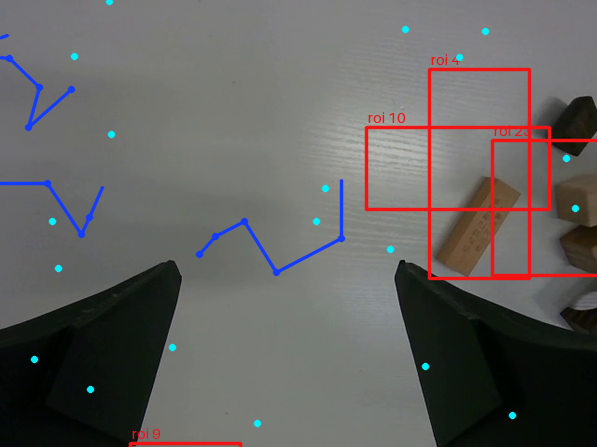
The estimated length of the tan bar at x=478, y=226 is 3 inches.
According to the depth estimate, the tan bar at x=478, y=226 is 11 inches from the camera.
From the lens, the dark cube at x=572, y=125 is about 10 inches away.
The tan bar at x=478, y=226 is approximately 1 inch in width.
